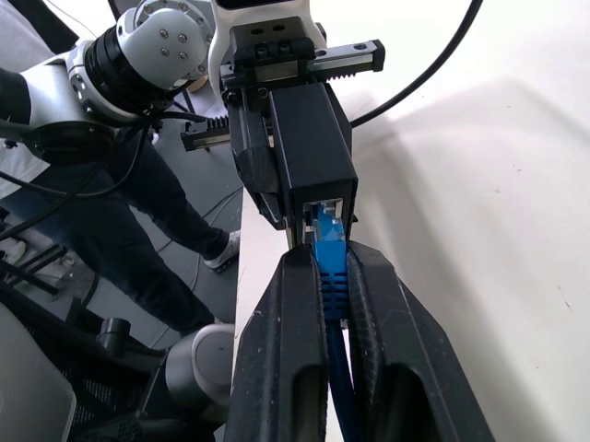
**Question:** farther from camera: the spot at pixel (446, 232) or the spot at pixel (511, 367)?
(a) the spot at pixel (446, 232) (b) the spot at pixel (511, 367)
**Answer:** (a)

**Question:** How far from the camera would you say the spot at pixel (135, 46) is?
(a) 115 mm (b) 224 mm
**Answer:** (b)

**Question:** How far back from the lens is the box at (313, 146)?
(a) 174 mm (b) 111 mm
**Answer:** (b)

